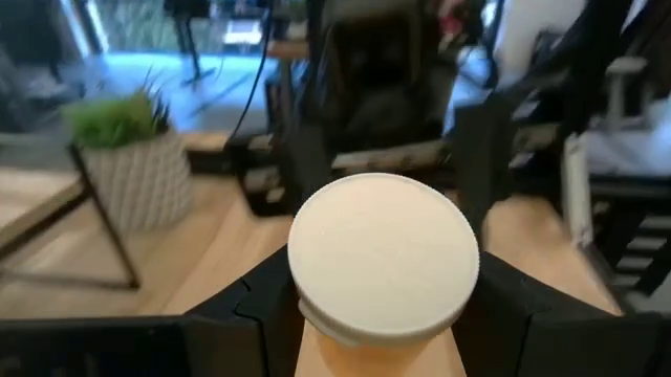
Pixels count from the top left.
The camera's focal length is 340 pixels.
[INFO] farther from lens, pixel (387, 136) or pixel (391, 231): Pixel (387, 136).
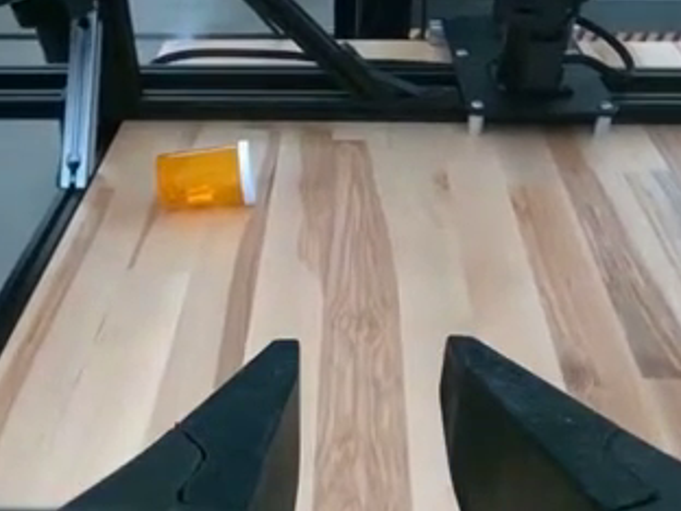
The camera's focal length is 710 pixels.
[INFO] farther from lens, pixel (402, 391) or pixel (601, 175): Pixel (601, 175).
